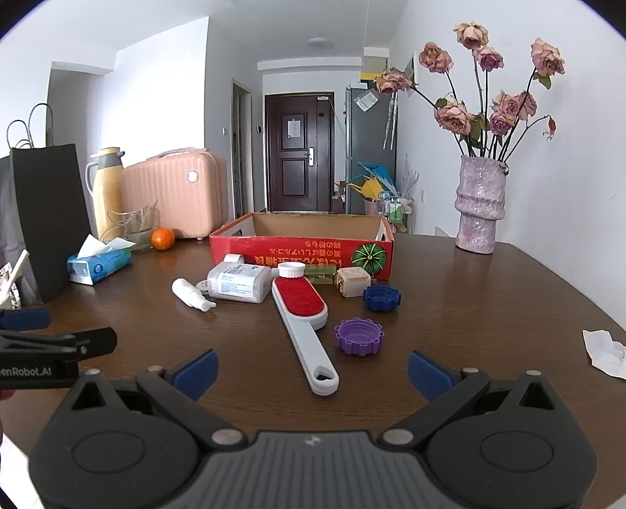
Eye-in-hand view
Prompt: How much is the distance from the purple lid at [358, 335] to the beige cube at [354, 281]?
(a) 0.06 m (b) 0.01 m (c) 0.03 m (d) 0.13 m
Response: (d)

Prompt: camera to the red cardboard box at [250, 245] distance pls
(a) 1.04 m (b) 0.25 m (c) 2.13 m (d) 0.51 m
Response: (d)

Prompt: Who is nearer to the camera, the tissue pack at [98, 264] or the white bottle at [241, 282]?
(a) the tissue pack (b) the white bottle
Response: (b)

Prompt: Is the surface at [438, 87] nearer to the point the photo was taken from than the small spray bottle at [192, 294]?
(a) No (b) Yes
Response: (a)

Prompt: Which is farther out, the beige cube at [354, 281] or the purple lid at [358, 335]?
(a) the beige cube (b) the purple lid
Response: (a)

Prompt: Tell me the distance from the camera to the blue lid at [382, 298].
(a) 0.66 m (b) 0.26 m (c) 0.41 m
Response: (c)

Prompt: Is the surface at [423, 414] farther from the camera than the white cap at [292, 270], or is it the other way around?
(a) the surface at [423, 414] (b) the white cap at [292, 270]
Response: (b)

